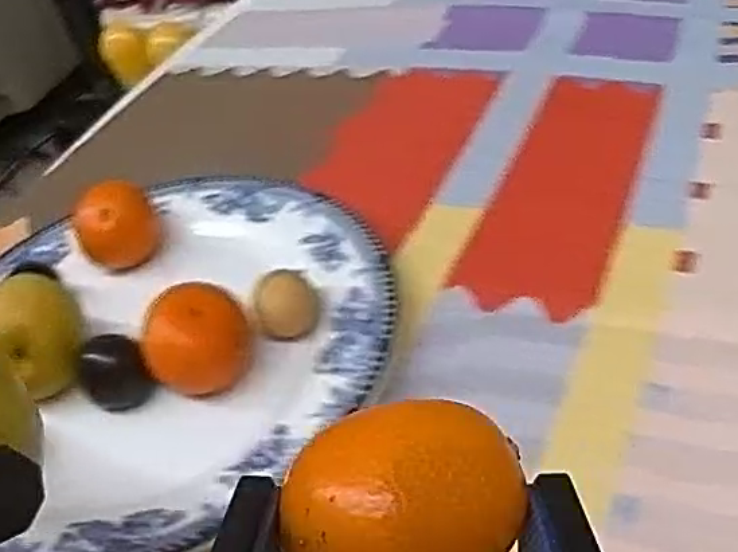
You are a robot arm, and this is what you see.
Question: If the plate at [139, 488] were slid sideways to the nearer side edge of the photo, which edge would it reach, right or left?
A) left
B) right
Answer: A

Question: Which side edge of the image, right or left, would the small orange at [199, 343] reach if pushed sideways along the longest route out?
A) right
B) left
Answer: A

